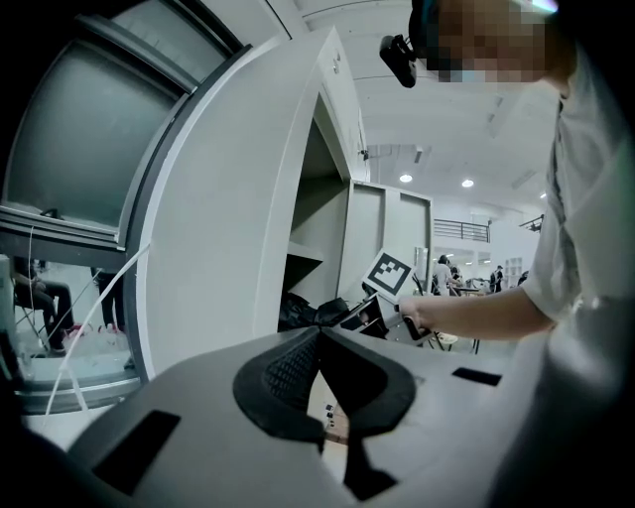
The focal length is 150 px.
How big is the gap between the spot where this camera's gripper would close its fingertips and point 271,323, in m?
0.048

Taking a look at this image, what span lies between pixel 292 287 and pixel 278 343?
13.92 inches

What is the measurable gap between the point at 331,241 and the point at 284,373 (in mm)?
347

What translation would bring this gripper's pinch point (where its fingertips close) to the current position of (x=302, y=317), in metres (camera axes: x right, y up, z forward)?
(-0.039, -0.069, 0.166)

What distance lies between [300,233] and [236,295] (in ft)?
1.134

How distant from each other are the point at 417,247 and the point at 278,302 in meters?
0.402

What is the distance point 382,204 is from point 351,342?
0.379 meters

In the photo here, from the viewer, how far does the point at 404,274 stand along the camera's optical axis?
20.9cm

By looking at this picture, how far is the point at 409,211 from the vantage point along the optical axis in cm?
37.7

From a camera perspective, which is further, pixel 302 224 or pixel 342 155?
pixel 302 224

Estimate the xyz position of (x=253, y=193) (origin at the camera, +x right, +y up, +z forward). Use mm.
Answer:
(-50, 47, 107)

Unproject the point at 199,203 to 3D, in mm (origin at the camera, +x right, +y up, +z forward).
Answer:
(-115, 49, 120)

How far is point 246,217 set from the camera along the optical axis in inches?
4.17

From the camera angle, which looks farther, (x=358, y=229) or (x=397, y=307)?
(x=358, y=229)

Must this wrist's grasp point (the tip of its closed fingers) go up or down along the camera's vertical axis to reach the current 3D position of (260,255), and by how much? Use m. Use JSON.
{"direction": "up", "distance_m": 0.052}

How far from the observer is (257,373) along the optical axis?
52mm

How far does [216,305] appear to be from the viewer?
10.5cm

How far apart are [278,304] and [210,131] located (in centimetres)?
22.5

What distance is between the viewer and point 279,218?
0.115 m

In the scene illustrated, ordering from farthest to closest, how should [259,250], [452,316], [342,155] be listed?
[342,155]
[452,316]
[259,250]

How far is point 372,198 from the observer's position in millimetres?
379

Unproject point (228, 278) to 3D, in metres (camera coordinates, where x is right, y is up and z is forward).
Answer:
(-0.069, -0.019, 0.105)

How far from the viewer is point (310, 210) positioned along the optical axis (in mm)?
429

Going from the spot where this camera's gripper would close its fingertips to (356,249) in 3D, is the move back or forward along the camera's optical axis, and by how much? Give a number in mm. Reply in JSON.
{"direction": "forward", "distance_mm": 266}

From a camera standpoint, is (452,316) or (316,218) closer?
(452,316)

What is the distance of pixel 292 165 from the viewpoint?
121mm

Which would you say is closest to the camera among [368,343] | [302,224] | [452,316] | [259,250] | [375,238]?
[368,343]
